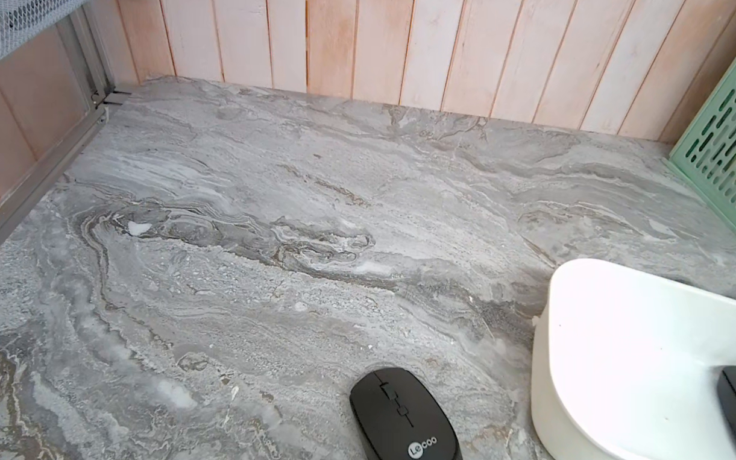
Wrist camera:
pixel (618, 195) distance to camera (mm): 506
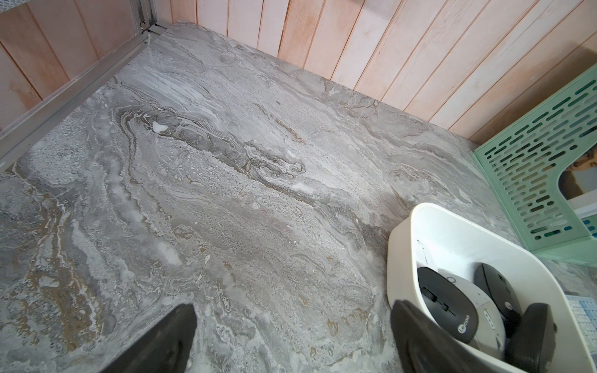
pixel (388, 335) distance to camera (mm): 247
